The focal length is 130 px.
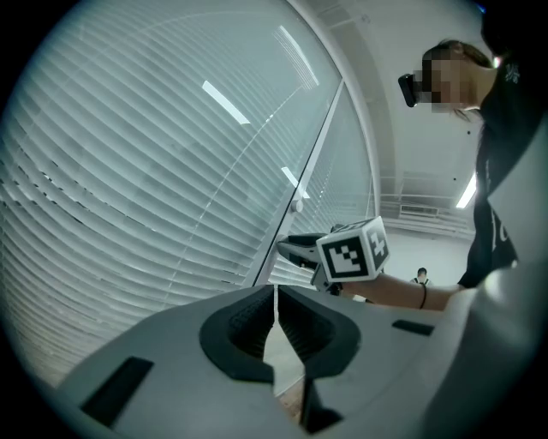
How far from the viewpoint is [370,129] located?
5.246ft

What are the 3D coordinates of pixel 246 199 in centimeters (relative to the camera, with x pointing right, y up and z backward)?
(-6.3, 4.4, -27.3)

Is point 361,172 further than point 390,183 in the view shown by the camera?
No

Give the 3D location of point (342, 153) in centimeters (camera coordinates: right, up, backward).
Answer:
(41.0, 40.3, -69.1)

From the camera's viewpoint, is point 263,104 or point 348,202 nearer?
point 263,104

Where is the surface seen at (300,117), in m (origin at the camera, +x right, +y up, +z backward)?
(0.088, 0.347, -0.369)

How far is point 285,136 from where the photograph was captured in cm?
33.2

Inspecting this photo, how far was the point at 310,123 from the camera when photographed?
1.343ft

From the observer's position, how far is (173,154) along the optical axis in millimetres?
163

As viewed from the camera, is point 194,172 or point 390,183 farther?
point 390,183

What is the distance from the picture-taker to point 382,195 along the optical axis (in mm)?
3206

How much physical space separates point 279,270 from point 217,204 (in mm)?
265

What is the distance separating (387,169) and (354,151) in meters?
2.791

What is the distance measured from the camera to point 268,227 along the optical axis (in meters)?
0.323

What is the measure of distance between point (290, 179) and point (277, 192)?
2.53 inches

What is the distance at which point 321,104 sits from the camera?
46.2 cm

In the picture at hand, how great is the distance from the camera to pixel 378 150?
7.613 feet

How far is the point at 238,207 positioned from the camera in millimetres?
262

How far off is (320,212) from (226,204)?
0.416m

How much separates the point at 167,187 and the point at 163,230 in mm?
69

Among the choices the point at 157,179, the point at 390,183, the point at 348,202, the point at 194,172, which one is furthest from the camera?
the point at 390,183

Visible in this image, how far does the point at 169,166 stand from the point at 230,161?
112mm

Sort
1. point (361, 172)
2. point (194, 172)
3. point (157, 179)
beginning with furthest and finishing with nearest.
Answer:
point (361, 172) > point (194, 172) > point (157, 179)
